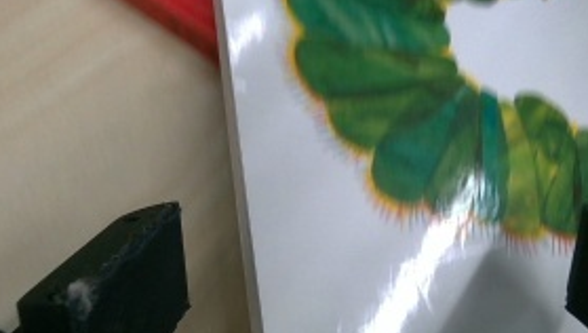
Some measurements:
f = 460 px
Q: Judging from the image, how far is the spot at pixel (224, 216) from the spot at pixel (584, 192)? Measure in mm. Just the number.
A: 94
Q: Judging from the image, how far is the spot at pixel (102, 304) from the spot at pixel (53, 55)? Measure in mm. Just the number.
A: 89
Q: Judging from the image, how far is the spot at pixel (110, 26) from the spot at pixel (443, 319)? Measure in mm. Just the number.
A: 115
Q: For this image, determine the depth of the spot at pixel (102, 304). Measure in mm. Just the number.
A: 60
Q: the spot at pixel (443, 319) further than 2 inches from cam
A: Yes
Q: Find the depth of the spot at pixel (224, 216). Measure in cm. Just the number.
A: 11.9
